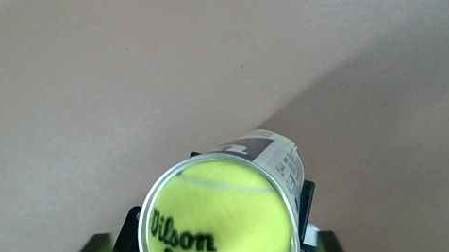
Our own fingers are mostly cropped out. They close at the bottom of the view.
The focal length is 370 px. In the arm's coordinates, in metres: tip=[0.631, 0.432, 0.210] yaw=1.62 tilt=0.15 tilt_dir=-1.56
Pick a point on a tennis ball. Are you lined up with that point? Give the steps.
Tennis ball: at (218, 243)
Spot straight below the gripper: (215, 240)
Gap right in the picture ≈ 0.002 m
Gap up in the picture ≈ 0.001 m
Picture right, in the arm's axes = (cos(yaw), sin(yaw)) = (cos(1.62), sin(1.62)) = (-0.049, 0.999)
Picture up, in the arm's axes = (-sin(yaw), cos(yaw)) = (-0.999, -0.049)
Move = gap right × picture right + gap up × picture up = 0.002 × (-0.049, 0.999) + 0.001 × (-0.999, -0.049) = (-0.001, 0.002) m
New position = tip + move = (0.631, 0.432) + (-0.001, 0.002) = (0.630, 0.434) m
Length of the move = √((-0.001)² + 0.002²) = 0.002 m
Lined up (within 0.02 m)? 0.002 < 0.02, so yes
